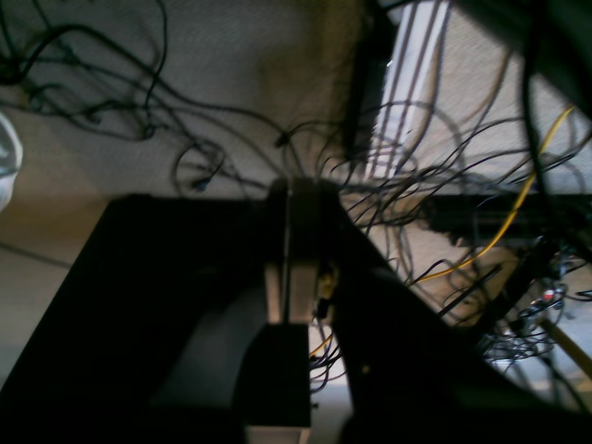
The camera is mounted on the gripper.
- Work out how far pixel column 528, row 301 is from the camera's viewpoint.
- around 100.9 centimetres
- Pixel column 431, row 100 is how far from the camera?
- around 67.0 centimetres
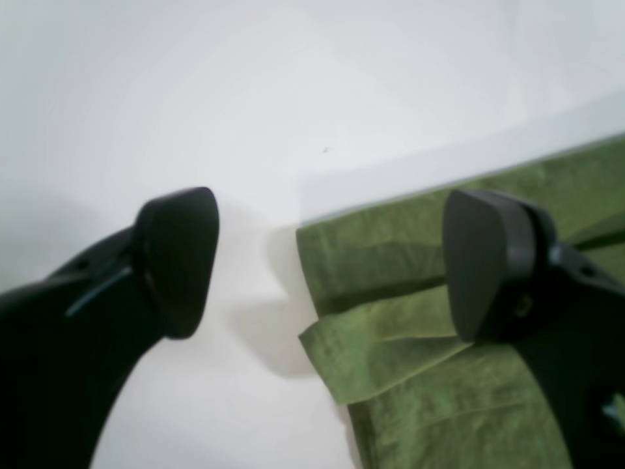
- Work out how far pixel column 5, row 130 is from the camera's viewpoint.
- around 28.4 centimetres
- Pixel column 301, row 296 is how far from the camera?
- around 22.4 centimetres
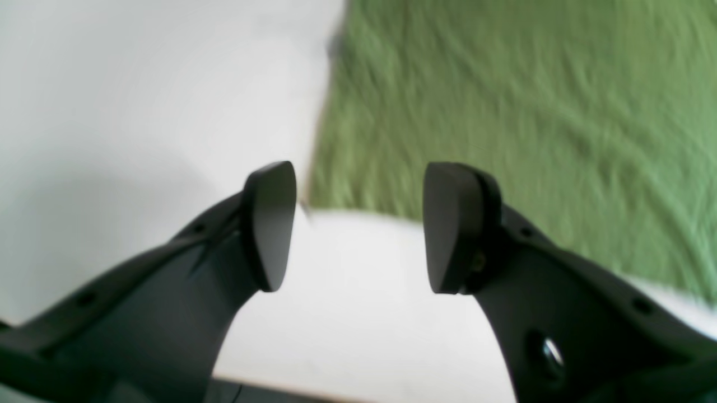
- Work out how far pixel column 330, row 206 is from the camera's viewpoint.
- around 20.6 centimetres
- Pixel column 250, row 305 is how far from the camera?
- around 18.4 centimetres
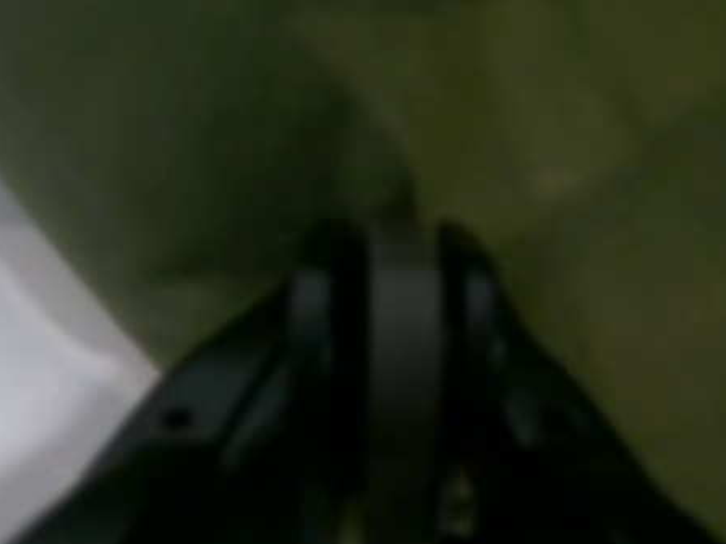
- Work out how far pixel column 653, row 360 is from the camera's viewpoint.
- around 12.8 centimetres
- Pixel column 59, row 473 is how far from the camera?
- around 12.7 centimetres
